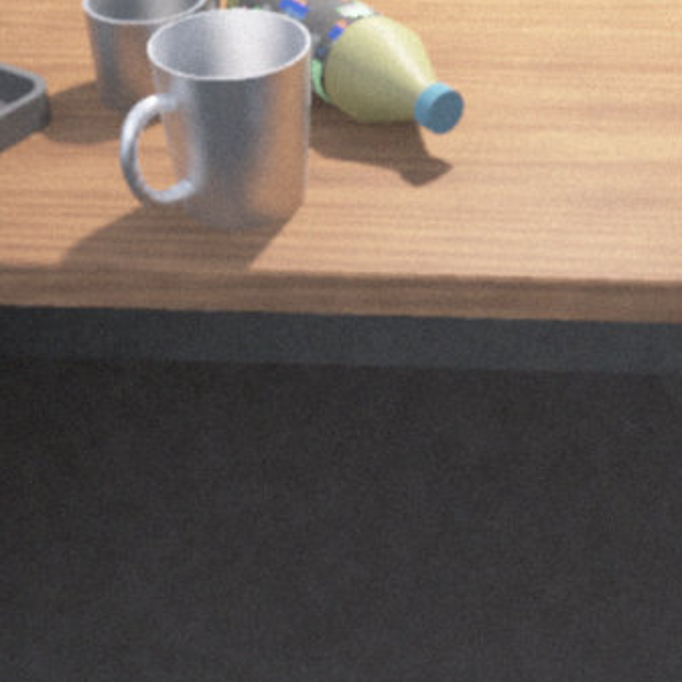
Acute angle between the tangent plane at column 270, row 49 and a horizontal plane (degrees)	87 deg
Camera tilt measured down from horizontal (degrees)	39 deg
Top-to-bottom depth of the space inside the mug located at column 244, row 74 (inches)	3.7 inches
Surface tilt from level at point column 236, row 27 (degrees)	88 deg
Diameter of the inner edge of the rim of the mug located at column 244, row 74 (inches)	3.4 inches
